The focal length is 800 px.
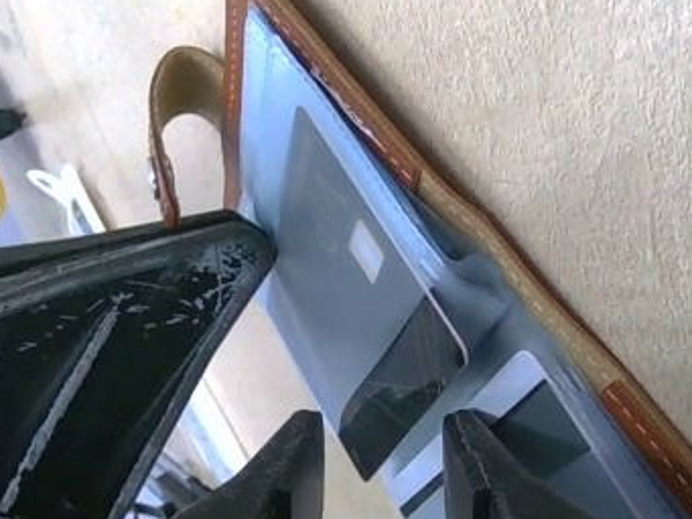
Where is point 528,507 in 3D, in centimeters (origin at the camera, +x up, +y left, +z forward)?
(-3.0, -2.2, 9.2)

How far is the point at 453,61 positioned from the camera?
0.390ft

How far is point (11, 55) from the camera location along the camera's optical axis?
38.4 centimetres

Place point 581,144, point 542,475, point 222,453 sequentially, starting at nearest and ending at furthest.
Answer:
point 581,144
point 542,475
point 222,453

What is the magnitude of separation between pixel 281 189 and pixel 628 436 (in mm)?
86

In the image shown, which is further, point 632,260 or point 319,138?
point 319,138

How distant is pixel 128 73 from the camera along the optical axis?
0.819 ft

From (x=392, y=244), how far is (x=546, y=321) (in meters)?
0.030

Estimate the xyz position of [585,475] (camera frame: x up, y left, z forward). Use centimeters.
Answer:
(-3.3, -3.6, 11.7)

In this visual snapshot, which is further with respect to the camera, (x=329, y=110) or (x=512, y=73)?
(x=329, y=110)

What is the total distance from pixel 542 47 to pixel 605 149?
1.5cm

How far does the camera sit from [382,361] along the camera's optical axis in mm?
156

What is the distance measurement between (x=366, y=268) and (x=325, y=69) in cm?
3.5

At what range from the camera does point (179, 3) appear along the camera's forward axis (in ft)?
0.636

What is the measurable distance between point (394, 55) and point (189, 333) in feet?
0.264

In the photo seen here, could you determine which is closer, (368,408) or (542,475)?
(542,475)

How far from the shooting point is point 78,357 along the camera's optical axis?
17.0cm

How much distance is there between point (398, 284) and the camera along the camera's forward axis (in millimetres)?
136

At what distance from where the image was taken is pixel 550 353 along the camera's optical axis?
118mm

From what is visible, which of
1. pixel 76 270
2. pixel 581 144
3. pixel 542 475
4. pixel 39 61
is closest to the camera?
pixel 581 144

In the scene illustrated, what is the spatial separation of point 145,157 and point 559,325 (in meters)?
0.188

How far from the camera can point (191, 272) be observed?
0.175 metres

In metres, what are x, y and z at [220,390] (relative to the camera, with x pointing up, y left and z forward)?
(-0.055, 0.052, 0.331)
